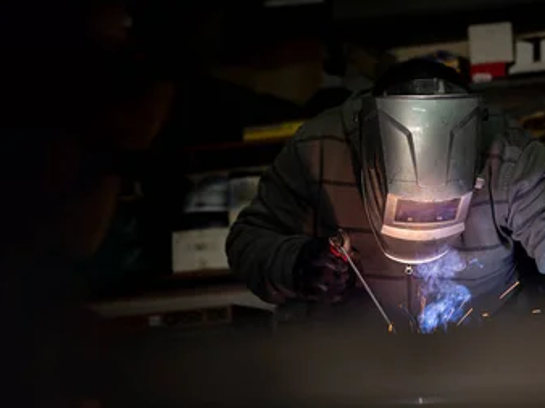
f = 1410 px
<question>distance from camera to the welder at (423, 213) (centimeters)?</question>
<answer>234.0</answer>
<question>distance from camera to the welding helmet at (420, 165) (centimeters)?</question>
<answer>230.0</answer>
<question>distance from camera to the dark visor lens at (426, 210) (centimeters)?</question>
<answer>233.4</answer>
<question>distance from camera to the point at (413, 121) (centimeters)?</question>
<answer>230.4</answer>
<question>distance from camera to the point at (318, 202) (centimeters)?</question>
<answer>270.3</answer>
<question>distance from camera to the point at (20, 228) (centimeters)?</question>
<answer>239.0</answer>
